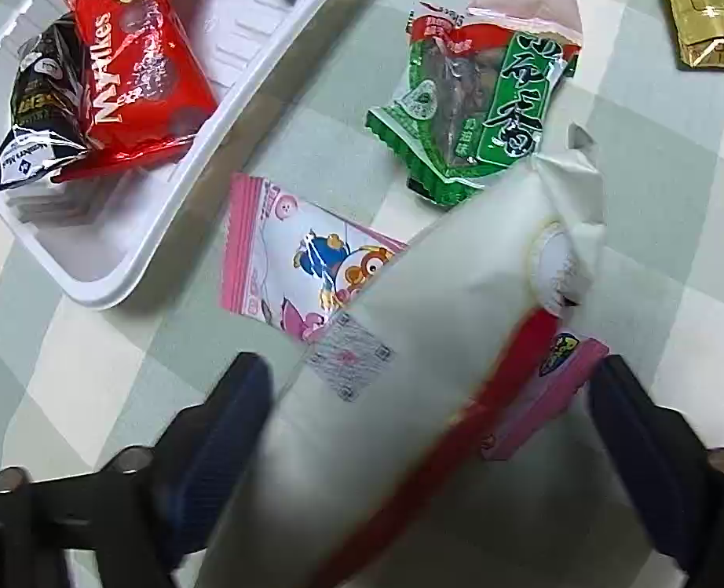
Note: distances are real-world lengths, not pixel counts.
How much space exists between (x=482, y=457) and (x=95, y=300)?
0.139 m

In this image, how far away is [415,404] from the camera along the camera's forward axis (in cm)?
10.5

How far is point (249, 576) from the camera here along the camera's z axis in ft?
0.342

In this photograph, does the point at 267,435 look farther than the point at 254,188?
No

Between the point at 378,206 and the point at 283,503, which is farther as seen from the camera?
the point at 378,206

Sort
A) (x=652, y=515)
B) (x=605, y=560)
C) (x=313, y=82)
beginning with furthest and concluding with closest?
(x=313, y=82) → (x=605, y=560) → (x=652, y=515)

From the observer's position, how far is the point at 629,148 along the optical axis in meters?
0.151

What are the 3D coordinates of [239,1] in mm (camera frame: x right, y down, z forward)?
(-63, -136, 195)

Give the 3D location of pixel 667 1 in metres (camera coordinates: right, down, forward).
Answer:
(0.134, -0.129, 0.155)

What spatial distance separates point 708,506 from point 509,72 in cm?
14.6

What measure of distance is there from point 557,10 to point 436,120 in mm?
69

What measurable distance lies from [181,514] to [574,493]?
0.399 ft

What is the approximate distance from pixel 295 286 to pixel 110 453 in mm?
109

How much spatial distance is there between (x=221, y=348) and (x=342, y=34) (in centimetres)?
13.2

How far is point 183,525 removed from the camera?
72 mm

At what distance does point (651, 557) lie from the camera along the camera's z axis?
12.8 centimetres

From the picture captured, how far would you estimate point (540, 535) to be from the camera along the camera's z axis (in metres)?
0.138

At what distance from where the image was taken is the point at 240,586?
0.104 m

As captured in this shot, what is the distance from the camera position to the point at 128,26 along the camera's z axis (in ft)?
0.494

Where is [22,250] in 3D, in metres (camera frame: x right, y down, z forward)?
(-0.170, -0.015, 0.197)

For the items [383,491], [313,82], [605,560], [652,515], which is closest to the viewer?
[652,515]

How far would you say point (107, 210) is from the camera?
0.620ft

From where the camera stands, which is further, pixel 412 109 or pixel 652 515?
pixel 412 109
